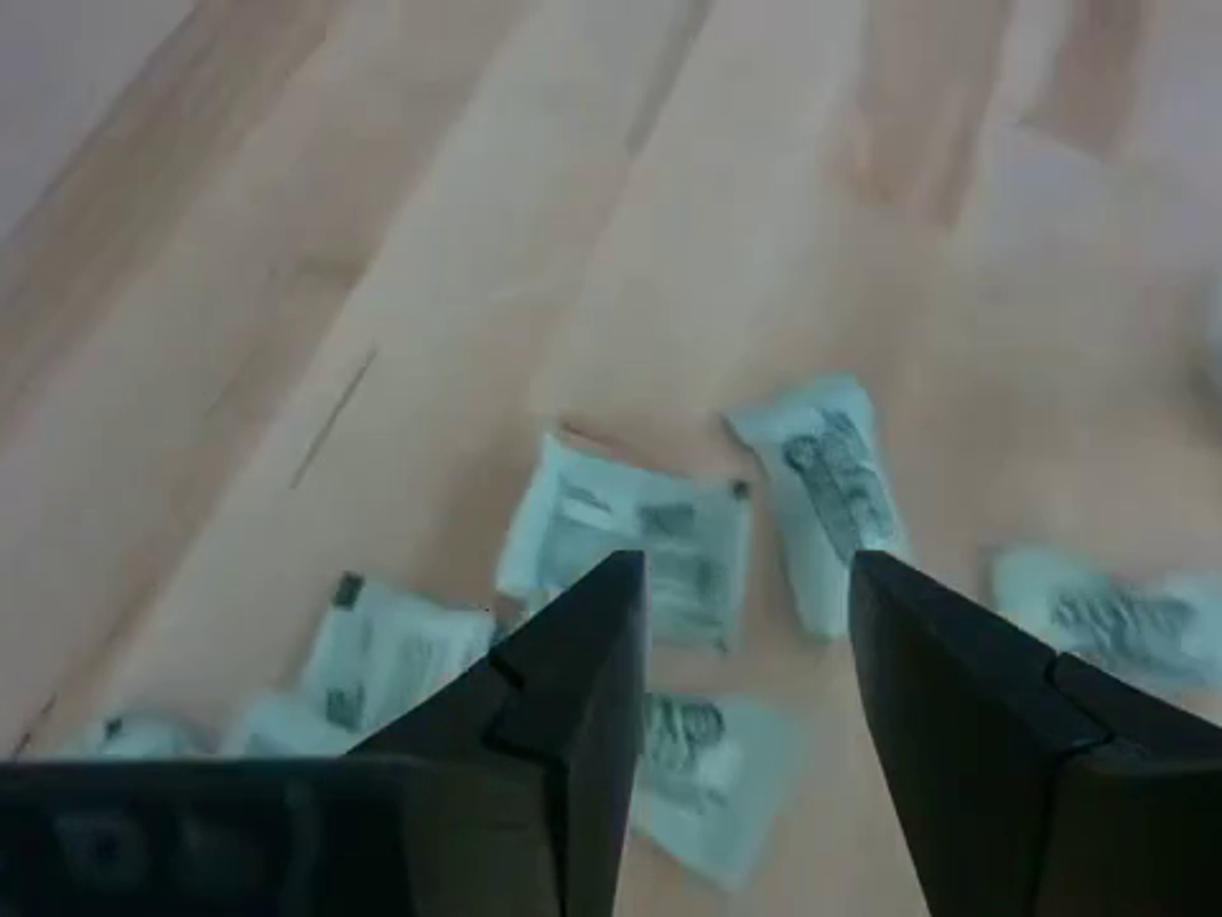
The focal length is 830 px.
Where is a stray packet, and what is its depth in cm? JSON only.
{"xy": [808, 434], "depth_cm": 18.5}
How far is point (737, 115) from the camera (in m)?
0.227
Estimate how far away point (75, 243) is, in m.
0.183
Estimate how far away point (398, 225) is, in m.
0.197
